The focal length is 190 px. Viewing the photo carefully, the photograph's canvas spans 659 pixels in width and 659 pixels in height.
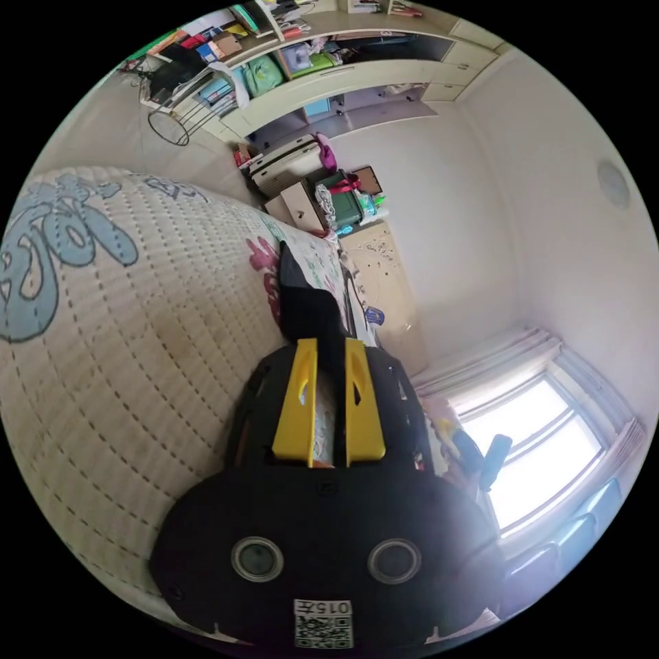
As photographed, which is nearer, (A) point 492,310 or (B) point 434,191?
(B) point 434,191

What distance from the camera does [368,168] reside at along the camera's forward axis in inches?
70.74

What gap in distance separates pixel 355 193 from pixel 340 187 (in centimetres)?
17.1

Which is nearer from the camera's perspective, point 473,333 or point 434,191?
point 434,191

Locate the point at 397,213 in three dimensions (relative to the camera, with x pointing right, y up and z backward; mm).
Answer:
(788, 1535, -2054)

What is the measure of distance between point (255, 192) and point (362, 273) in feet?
5.109

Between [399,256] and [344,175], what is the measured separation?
120.7cm

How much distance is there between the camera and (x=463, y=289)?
7.920ft

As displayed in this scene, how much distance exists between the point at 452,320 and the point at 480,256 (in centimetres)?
107.4

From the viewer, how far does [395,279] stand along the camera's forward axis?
2.395 meters

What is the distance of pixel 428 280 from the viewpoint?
240.9 cm

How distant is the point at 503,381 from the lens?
74.70 inches

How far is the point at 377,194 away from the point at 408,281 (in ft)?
3.920

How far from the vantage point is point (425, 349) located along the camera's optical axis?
2.867 m

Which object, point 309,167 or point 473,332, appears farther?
point 473,332

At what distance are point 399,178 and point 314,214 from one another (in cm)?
138.1

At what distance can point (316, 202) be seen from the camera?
60.68 inches

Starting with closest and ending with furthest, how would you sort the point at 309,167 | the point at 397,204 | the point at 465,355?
the point at 309,167
the point at 397,204
the point at 465,355

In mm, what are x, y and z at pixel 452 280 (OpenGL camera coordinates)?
(1679, 790, -2381)

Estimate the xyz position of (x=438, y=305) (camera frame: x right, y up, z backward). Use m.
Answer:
(1.516, 0.448, -2.549)

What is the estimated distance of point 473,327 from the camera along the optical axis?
2639mm

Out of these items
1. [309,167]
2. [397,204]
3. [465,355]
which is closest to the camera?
[309,167]

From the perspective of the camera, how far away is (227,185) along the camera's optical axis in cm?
118.1
